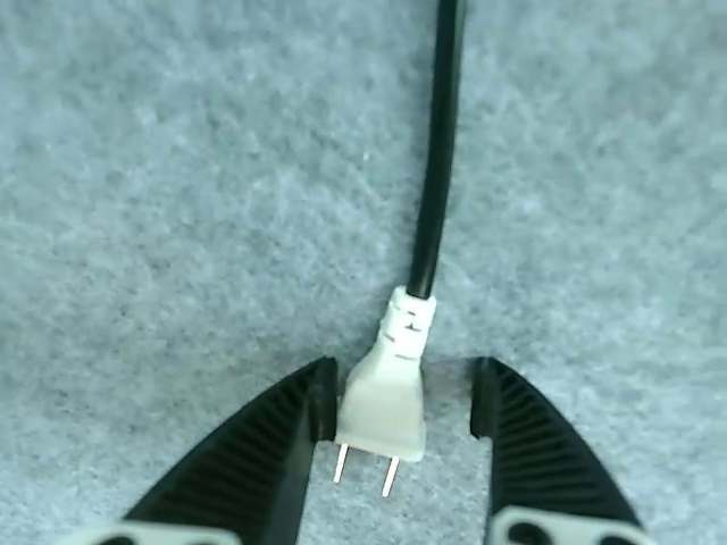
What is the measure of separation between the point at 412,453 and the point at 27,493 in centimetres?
14.3

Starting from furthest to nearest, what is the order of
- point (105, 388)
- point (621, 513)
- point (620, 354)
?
point (105, 388)
point (620, 354)
point (621, 513)

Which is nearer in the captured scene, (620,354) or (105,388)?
(620,354)

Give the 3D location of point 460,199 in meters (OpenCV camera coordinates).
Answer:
(0.019, -0.017, 0.115)

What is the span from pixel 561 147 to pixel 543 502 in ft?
0.225

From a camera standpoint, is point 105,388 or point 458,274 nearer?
point 458,274

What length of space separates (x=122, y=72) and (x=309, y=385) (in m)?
0.079

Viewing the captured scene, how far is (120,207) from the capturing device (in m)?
0.125

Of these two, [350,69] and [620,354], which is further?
[620,354]

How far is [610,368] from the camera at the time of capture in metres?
0.126

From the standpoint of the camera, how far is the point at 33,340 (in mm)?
146

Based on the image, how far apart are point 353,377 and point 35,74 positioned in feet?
0.330

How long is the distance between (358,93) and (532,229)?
4.8 centimetres

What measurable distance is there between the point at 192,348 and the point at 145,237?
3.2 cm

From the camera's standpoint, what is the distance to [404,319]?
122 millimetres

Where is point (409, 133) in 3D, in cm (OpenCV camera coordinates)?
(0.7, -2.9, 10.8)

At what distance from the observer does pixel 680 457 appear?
133 mm

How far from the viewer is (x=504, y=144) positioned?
0.356ft

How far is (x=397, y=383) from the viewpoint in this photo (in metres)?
0.126

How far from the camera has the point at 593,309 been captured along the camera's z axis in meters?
0.121

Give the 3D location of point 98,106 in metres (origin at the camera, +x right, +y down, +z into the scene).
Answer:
(-0.062, -0.037, 0.115)

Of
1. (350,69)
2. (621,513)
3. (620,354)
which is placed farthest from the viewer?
(620,354)

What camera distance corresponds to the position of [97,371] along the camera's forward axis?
0.148 m
